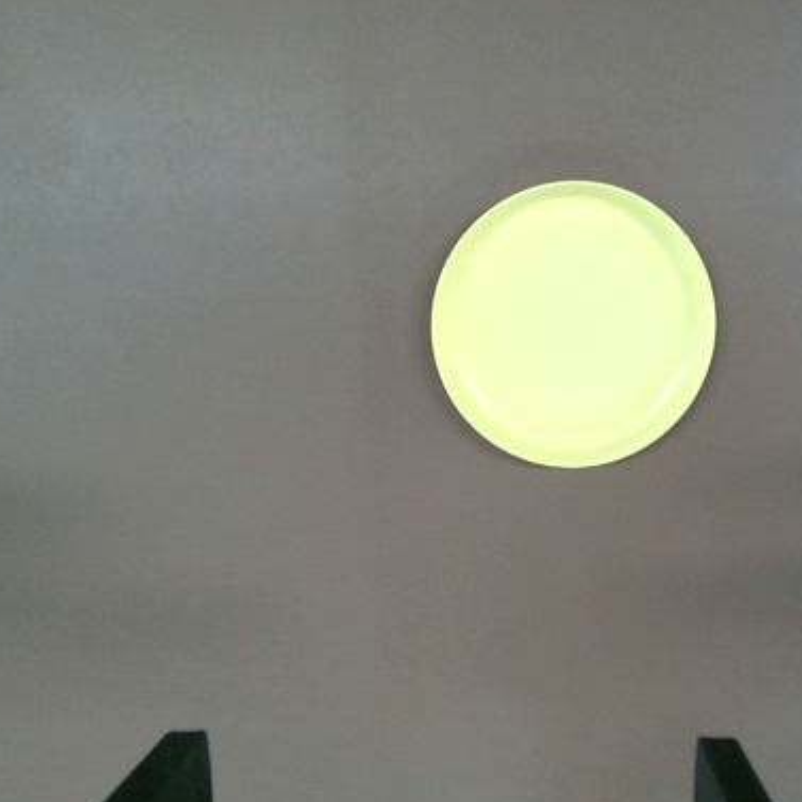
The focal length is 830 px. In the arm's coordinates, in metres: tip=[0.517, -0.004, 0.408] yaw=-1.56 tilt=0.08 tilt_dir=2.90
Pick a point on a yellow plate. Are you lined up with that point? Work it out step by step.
Yellow plate: at (575, 294)
Going straight down, the gripper lands at: (505, 434)
Offset right in the picture: about 0.047 m
Offset up in the picture: about 0.090 m
Picture right, in the arm's axes = (cos(yaw), sin(yaw)) = (cos(-1.56), sin(-1.56)) = (0.011, -1.000)
Picture up, in the arm's axes = (-sin(yaw), cos(yaw)) = (1.000, 0.011)
Move = offset right * picture right + offset up * picture up = 0.047 * (0.011, -1.000) + 0.090 * (1.000, 0.011) = (0.091, -0.046) m
Goal = tip + move = (0.517, -0.004) + (0.091, -0.046) = (0.608, -0.050) m
Length of the move = sqrt(0.091^2 + (-0.046)^2) = 0.102 m
Lined up (within 0.02 m)? 0.102 >= 0.02, so no
